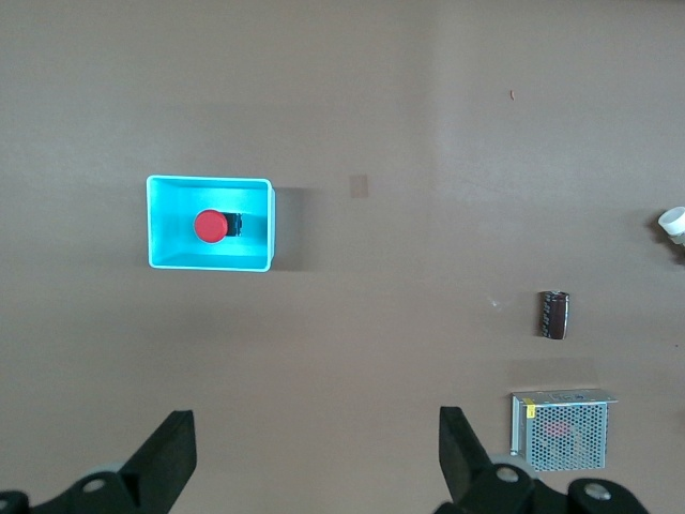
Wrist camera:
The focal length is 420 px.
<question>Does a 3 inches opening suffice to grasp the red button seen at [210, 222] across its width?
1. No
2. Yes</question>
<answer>2.</answer>
